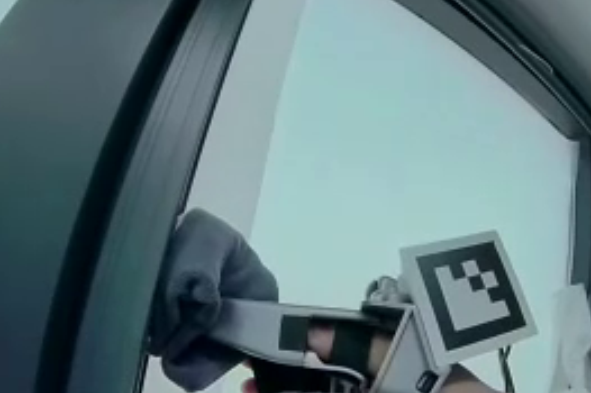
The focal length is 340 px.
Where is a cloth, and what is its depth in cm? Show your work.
Location: (210, 263)
Edge pixels: (162, 368), (241, 238)
Size in pixels = √((241 − 162)² + (368 − 238)²) = 152 px
True size ≈ 9.5 cm
Depth = focal length × true size / size in pixels = 340 × 9.5 / 152 = 21.2 cm
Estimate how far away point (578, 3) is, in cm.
42.1
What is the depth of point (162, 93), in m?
0.178
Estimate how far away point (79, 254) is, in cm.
14.0
